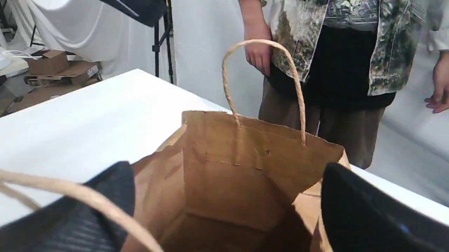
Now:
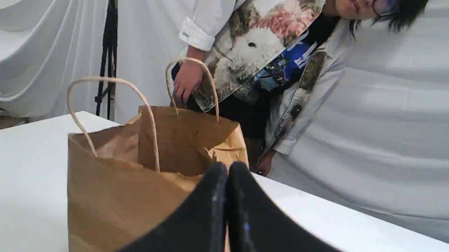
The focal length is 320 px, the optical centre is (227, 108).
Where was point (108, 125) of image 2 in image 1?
[162, 89]
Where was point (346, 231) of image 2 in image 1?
out of view
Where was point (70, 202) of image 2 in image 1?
out of view
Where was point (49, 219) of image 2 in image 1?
hidden
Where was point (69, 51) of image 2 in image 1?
out of view
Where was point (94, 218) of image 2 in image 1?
out of view
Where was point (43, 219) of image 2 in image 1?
hidden
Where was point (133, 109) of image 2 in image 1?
[193, 56]
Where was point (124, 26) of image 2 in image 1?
out of view
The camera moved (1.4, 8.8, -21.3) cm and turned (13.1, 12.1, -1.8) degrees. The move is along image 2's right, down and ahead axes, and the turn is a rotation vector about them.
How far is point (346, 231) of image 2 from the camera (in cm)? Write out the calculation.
Match in image 1: out of view, so can't triangulate
Depth ≈ 62.0 cm
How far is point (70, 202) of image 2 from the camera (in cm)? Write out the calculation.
Match in image 1: out of view, so can't triangulate
Depth ≈ 37.9 cm
